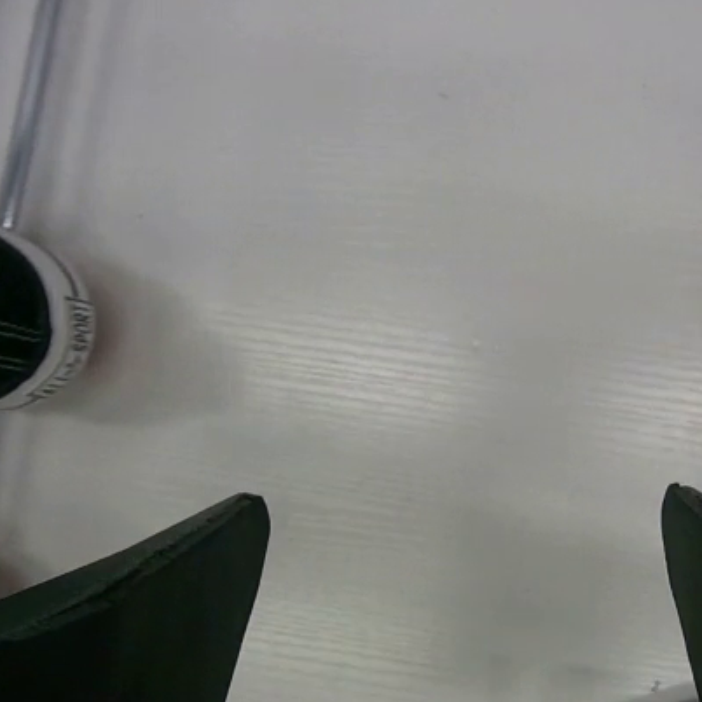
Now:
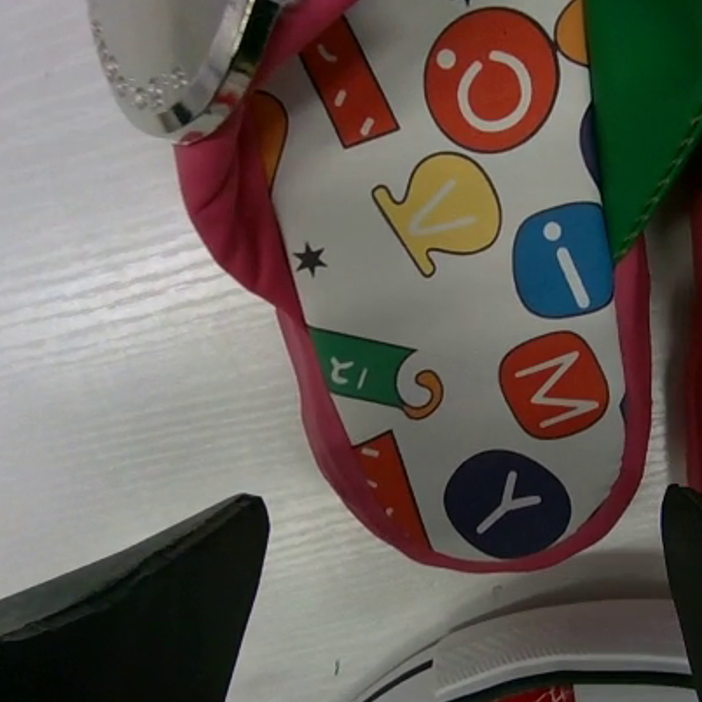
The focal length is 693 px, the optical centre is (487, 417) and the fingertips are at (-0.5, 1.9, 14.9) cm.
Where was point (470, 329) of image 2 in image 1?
out of view
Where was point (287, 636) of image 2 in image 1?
[631, 652]
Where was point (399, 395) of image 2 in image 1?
out of view
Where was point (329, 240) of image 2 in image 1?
out of view
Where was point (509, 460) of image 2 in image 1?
out of view
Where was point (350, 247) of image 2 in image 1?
out of view
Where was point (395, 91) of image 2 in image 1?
out of view
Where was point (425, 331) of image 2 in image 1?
out of view
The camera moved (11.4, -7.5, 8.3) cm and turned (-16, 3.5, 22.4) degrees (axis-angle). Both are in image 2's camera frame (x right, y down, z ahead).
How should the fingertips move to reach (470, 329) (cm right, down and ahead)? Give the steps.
Match in image 1: out of view, so can't triangulate
Depth by eye: about 14.1 cm
Right of the camera = (x - centre x) * depth / focal length = (470 - 487) * 14.1 / 693 = -0.3 cm
Down from the camera = (y - centre y) * depth / focal length = (329 - 417) * 14.1 / 693 = -1.8 cm
Offset = (right, down, depth) - fingertips = (-0.3, -1.8, 14.1) - (-0.5, 1.9, 14.9) = (0.2, -3.7, -0.8) cm
If I closed now, would that point be between the fingertips? no
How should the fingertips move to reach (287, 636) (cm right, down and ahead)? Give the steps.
Match in image 1: (631, 652)
Lens distortion: small
Corrected for the turn = (631, 652) rotated by (16, -3.5, -22.4) degrees = (621, 393)
Parallax in x = 621 - 287 = 334 px
Pixels from centre = 621 - 487 = 134 px
Depth = (focal length * move right - pixels from centre * move ahead) / parallax = (693 * 11.4 - 134 * 8.3) / 334 = (7900.2 - 1112.2) / 334 = 6788 / 334 = 20.3 cm
Right of the camera = (x - centre x) * depth / focal length = (287 - 487) * 20.3 / 693 = -5.9 cm
Down from the camera = (y - centre y) * depth / focal length = (636 - 417) * 20.3 / 693 = 6.4 cm
Offset = (right, down, depth) - fingertips = (-5.9, 6.4, 20.3) - (-0.5, 1.9, 14.9) = (-5.4, 4.5, 5.4) cm
If I closed now, would that point be between the fingertips? no
